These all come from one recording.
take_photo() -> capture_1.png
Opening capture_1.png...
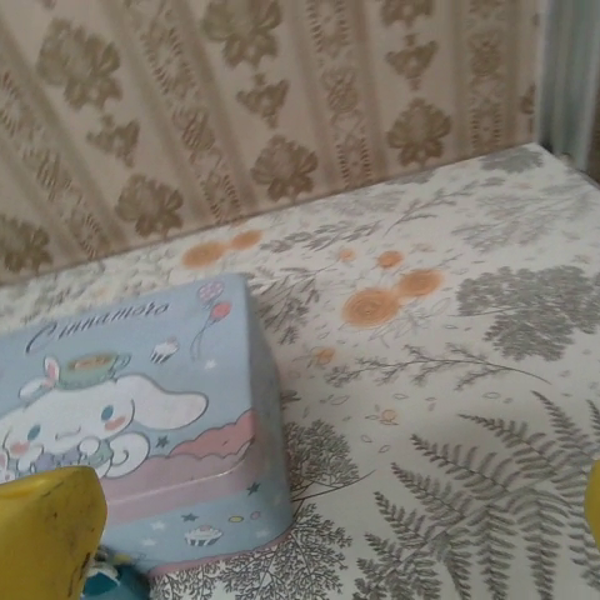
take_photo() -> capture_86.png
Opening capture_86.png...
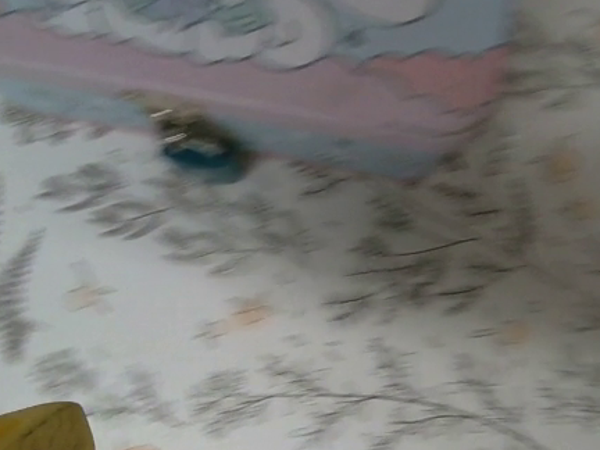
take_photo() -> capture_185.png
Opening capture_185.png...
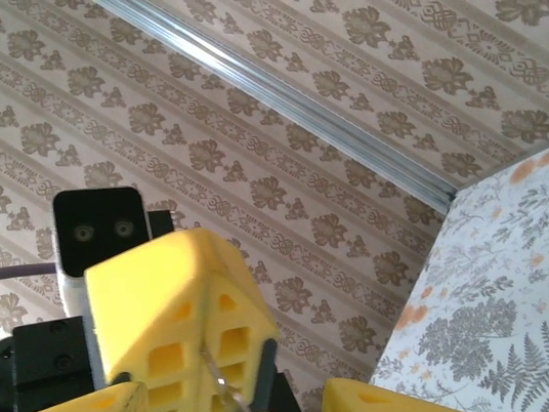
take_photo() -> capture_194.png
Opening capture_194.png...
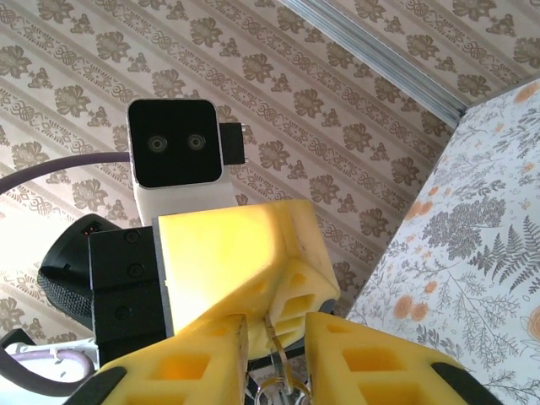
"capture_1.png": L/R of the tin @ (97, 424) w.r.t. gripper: left
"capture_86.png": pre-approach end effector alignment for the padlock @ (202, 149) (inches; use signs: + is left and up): [2, 1]
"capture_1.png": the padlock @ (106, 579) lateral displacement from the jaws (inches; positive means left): 4
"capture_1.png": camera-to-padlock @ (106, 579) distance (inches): 8
